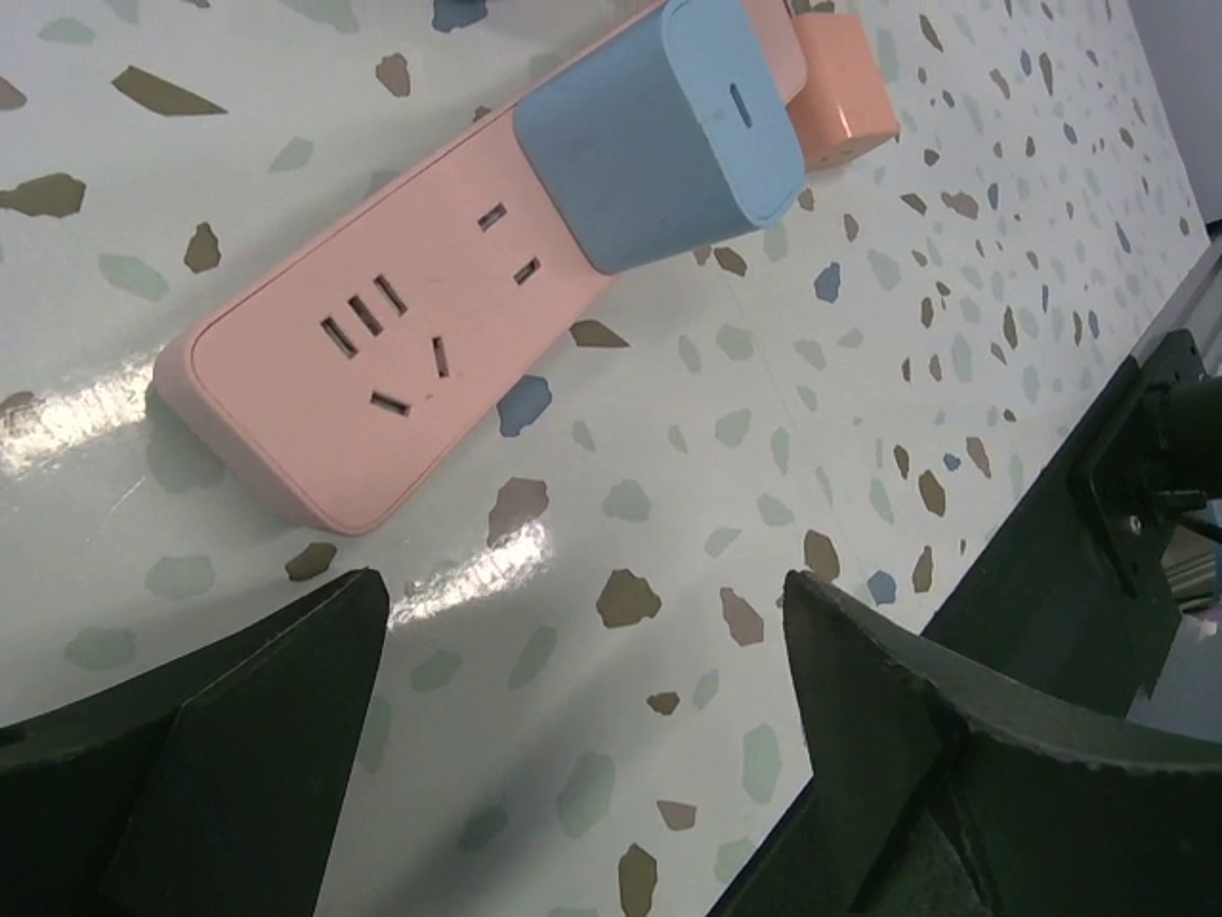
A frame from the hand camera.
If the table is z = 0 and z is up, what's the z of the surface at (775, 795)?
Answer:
0.0 cm
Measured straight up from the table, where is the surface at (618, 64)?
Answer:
6.3 cm
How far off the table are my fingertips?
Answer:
3.0 cm
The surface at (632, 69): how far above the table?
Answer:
6.6 cm
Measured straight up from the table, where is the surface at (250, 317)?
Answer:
3.3 cm
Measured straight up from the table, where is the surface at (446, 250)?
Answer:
3.0 cm
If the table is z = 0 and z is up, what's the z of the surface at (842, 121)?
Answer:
3.0 cm
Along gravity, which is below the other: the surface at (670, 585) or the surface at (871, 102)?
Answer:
the surface at (670, 585)
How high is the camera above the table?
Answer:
15.7 cm
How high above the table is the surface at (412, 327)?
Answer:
2.9 cm
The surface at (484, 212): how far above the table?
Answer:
2.9 cm
